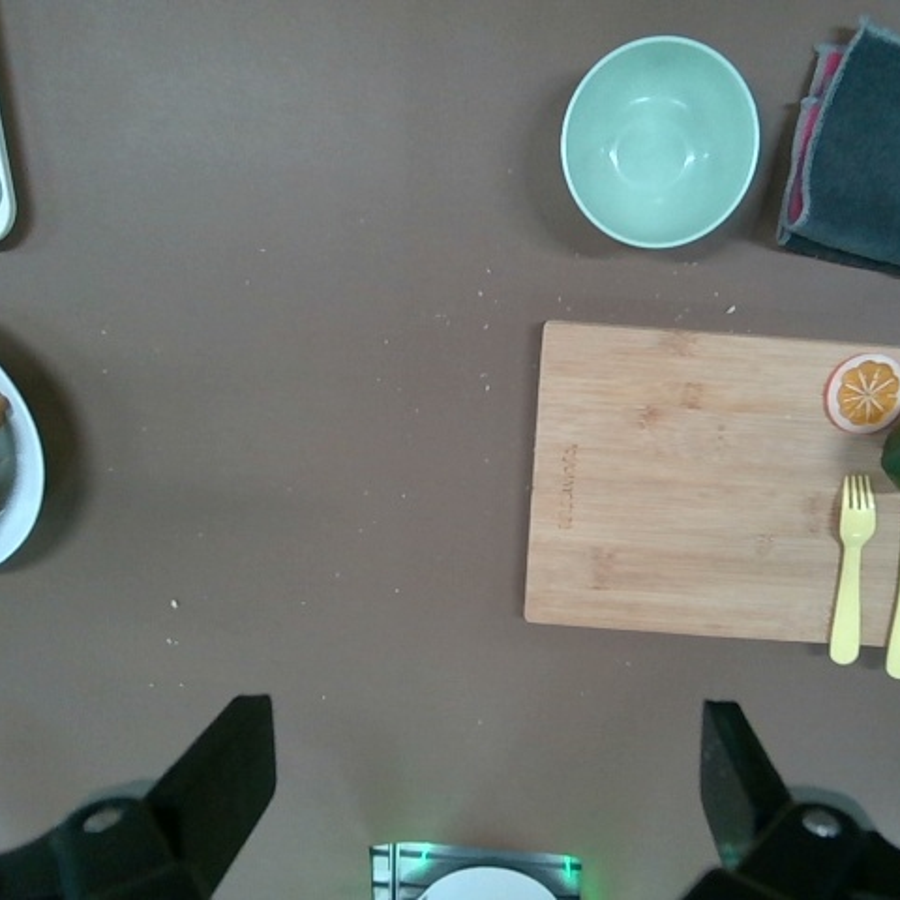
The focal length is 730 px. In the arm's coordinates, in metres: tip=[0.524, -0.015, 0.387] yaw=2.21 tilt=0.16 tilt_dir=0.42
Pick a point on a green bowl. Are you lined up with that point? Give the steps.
Green bowl: pixel (660, 122)
Where the gripper would land: (541, 396)
Offset right in the image ≈ 0.079 m
Offset up in the image ≈ 0.182 m
Image right, in the arm's axes = (cos(yaw), sin(yaw)) = (cos(2.21), sin(2.21)) = (-0.597, 0.803)
Image up, in the arm's axes = (-sin(yaw), cos(yaw)) = (-0.803, -0.597)
Move = offset right × image right + offset up × image up = 0.079 × (-0.597, 0.803) + 0.182 × (-0.803, -0.597) = (-0.193, -0.045) m
Target = tip + move = (0.524, -0.015) + (-0.193, -0.045) = (0.331, -0.060) m
Length of the move = √((-0.193)² + (-0.045)²) = 0.198 m
Lined up (within 0.02 m)? 0.198 ≥ 0.02, so no
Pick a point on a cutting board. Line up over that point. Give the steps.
Cutting board: pixel (694, 460)
Where the gripper would land: (541, 396)
Offset right in the image ≈ 0.113 m
Offset up in the image ≈ -0.048 m
Image right, in the arm's axes = (cos(yaw), sin(yaw)) = (cos(2.21), sin(2.21)) = (-0.597, 0.803)
Image up, in the arm's axes = (-sin(yaw), cos(yaw)) = (-0.803, -0.597)
Move = offset right × image right + offset up × image up = 0.113 × (-0.597, 0.803) + (-0.048) × (-0.803, -0.597) = (-0.029, 0.119) m
Target = tip + move = (0.524, -0.015) + (-0.029, 0.119) = (0.495, 0.104) m
Length of the move = √((-0.029)² + 0.119²) = 0.122 m
Lined up before moving (within 0.02 m)? 0.122 ≥ 0.02, so no
